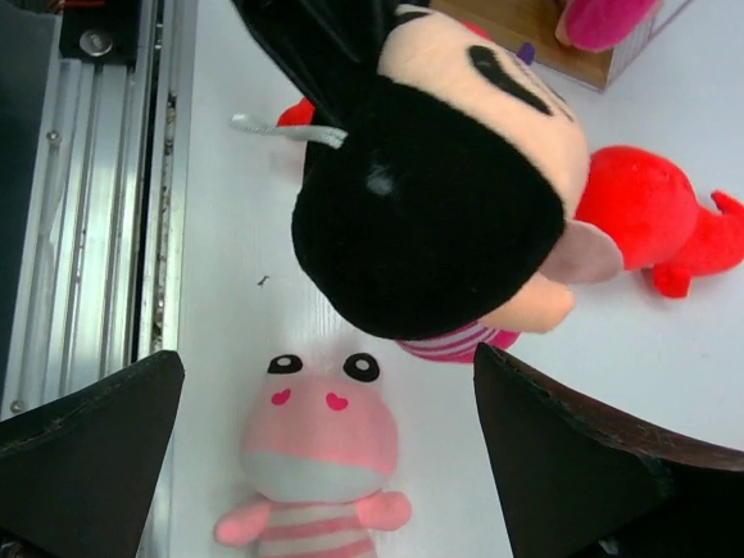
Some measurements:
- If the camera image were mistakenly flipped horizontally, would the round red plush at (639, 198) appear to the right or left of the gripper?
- Left.
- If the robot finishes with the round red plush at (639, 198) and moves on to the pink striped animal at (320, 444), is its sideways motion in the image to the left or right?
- Left.
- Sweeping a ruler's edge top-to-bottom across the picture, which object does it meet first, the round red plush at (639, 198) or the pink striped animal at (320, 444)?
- The round red plush.
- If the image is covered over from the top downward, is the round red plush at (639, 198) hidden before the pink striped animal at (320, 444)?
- Yes.
